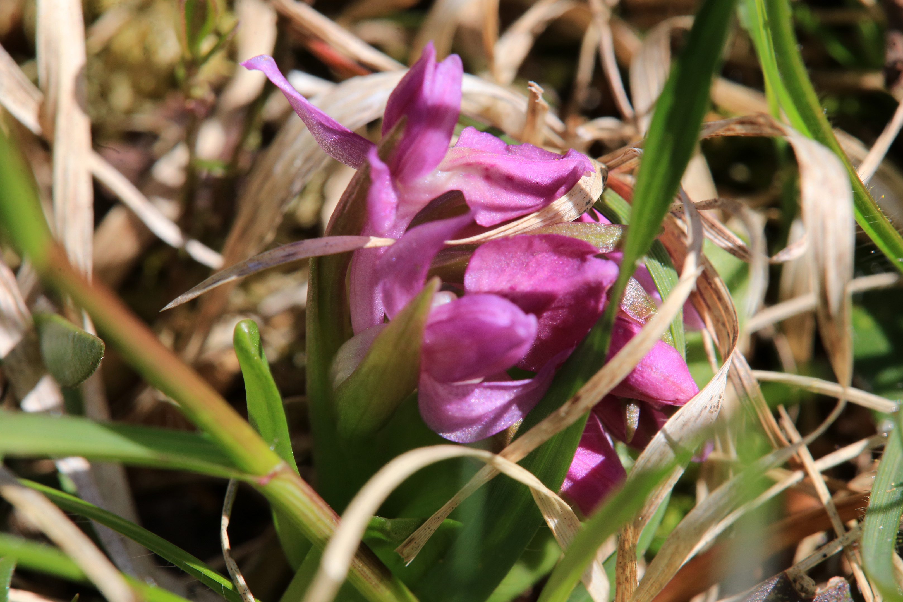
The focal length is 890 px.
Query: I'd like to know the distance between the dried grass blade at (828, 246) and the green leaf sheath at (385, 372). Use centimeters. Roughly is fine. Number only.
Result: 4
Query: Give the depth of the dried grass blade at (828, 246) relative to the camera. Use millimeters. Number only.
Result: 83
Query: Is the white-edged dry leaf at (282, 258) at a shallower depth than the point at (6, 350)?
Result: Yes.
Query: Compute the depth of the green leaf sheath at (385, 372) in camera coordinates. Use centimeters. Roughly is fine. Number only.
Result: 7
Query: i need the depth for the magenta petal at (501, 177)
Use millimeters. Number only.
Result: 73
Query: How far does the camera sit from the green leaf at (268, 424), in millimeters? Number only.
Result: 70
